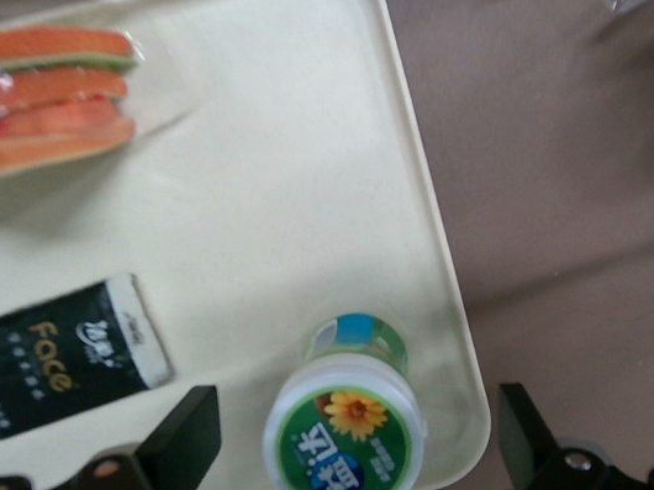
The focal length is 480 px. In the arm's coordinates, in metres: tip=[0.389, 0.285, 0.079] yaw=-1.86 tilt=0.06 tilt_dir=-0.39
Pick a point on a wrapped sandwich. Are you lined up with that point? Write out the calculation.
Wrapped sandwich: at (62, 96)
Going straight down, the gripper lands at: (363, 385)
Offset right in the picture ~ -0.122 m
Offset up in the picture ~ 0.106 m
Picture right, in the arm's axes = (cos(yaw), sin(yaw)) = (cos(-1.86), sin(-1.86)) = (-0.285, -0.958)
Picture up, in the arm's axes = (-sin(yaw), cos(yaw)) = (0.958, -0.285)
Move = offset right * picture right + offset up * picture up = -0.122 * (-0.285, -0.958) + 0.106 * (0.958, -0.285) = (0.136, 0.087) m
Goal = tip + move = (0.389, 0.285) + (0.136, 0.087) = (0.525, 0.372) m
Length of the move = sqrt(0.136**2 + 0.087**2) = 0.161 m
Lined up (within 0.02 m)? 0.161 >= 0.02, so no
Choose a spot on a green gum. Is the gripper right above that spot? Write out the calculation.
Green gum: at (343, 435)
Going straight down, the gripper lands at: (363, 385)
Offset right in the picture ~ -0.008 m
Offset up in the picture ~ -0.017 m
Picture right, in the arm's axes = (cos(yaw), sin(yaw)) = (cos(-1.86), sin(-1.86)) = (-0.285, -0.958)
Picture up, in the arm's axes = (-sin(yaw), cos(yaw)) = (0.958, -0.285)
Move = offset right * picture right + offset up * picture up = -0.008 * (-0.285, -0.958) + (-0.017) * (0.958, -0.285) = (-0.014, 0.013) m
Goal = tip + move = (0.389, 0.285) + (-0.014, 0.013) = (0.375, 0.298) m
Length of the move = sqrt((-0.014)**2 + 0.013**2) = 0.019 m
Lined up (within 0.02 m)? 0.019 < 0.02, so yes
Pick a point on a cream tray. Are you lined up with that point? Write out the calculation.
Cream tray: at (277, 175)
Going straight down, the gripper lands at: (363, 385)
Offset right in the picture ~ -0.046 m
Offset up in the picture ~ 0.073 m
Picture right, in the arm's axes = (cos(yaw), sin(yaw)) = (cos(-1.86), sin(-1.86)) = (-0.285, -0.958)
Picture up, in the arm's axes = (-sin(yaw), cos(yaw)) = (0.958, -0.285)
Move = offset right * picture right + offset up * picture up = -0.046 * (-0.285, -0.958) + 0.073 * (0.958, -0.285) = (0.083, 0.023) m
Goal = tip + move = (0.389, 0.285) + (0.083, 0.023) = (0.472, 0.308) m
Length of the move = sqrt(0.083**2 + 0.023**2) = 0.086 m
Lined up (within 0.02 m)? 0.086 >= 0.02, so no
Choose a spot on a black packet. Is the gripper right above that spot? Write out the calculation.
Black packet: at (67, 354)
Going straight down, the gripper lands at: (363, 385)
Offset right in the picture ~ -0.134 m
Offset up in the picture ~ -0.004 m
Picture right, in the arm's axes = (cos(yaw), sin(yaw)) = (cos(-1.86), sin(-1.86)) = (-0.285, -0.958)
Picture up, in the arm's axes = (-sin(yaw), cos(yaw)) = (0.958, -0.285)
Move = offset right * picture right + offset up * picture up = -0.134 * (-0.285, -0.958) + (-0.004) * (0.958, -0.285) = (0.034, 0.130) m
Goal = tip + move = (0.389, 0.285) + (0.034, 0.130) = (0.423, 0.415) m
Length of the move = sqrt(0.034**2 + 0.130**2) = 0.134 m
Lined up (within 0.02 m)? 0.134 >= 0.02, so no
